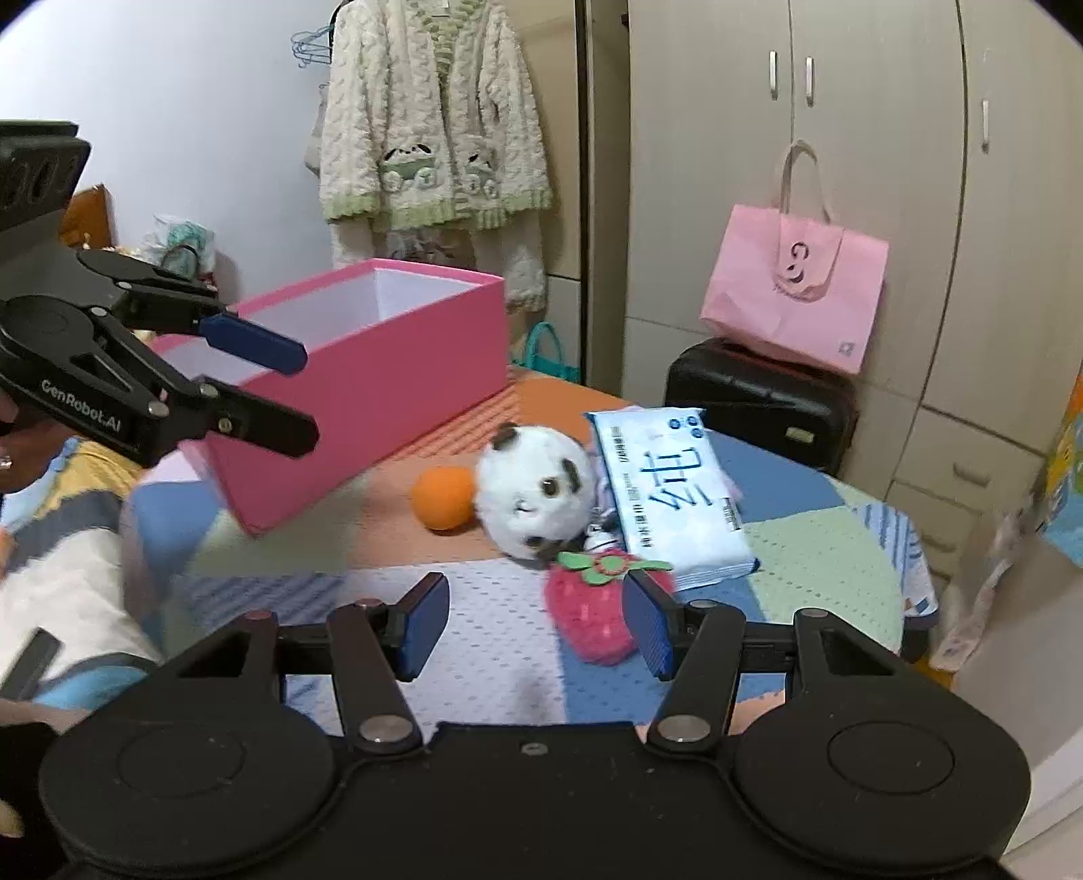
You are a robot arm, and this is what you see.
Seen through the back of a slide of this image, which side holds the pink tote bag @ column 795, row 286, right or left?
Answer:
left
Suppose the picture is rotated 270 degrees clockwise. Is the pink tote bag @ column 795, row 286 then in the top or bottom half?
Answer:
top
